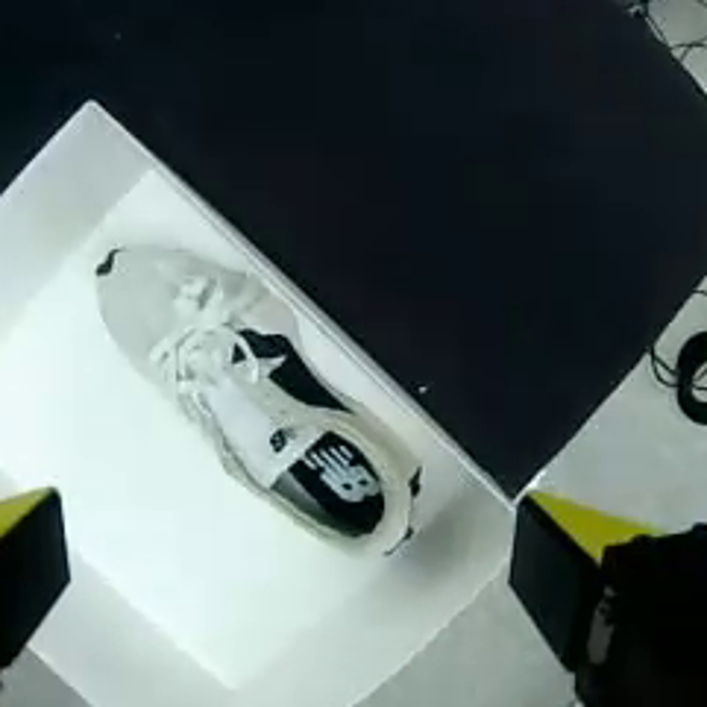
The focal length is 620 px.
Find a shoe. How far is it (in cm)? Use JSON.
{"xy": [200, 330], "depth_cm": 40.7}
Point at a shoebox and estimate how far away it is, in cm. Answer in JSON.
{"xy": [215, 629], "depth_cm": 47.6}
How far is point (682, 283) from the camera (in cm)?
44.7
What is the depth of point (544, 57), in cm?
47.1
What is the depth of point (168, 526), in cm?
48.3
